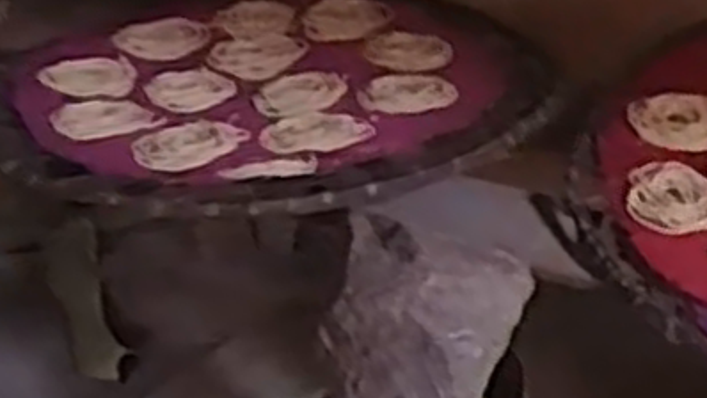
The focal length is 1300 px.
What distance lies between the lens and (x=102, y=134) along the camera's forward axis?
2.976ft

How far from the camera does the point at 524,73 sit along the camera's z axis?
984mm

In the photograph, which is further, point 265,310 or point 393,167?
point 265,310

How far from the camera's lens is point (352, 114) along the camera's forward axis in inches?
36.49

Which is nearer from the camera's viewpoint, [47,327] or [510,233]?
[510,233]

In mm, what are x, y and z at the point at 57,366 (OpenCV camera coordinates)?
(-312, 177, 1394)

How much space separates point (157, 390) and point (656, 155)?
63.6 cm

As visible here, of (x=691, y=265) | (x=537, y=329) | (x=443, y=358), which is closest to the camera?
(x=443, y=358)

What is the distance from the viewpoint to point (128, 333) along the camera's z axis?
1520 millimetres

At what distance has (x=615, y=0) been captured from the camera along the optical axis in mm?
1445

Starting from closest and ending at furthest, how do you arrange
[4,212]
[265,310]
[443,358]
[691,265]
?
[443,358] < [691,265] < [265,310] < [4,212]

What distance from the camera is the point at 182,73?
984 millimetres

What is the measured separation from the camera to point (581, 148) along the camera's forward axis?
2.887 feet

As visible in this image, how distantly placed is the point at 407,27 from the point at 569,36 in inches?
18.94

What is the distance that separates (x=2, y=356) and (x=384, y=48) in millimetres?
613

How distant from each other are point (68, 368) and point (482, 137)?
0.68 metres

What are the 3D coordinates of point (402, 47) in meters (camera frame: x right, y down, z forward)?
(0.039, -0.119, 1.026)

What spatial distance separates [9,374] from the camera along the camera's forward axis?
1383mm

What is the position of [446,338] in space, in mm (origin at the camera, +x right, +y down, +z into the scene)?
(51, 77, 716)

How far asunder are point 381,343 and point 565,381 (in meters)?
0.51

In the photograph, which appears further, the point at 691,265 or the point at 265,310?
the point at 265,310

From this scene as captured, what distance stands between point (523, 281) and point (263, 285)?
28.89 inches

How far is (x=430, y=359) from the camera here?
0.71m
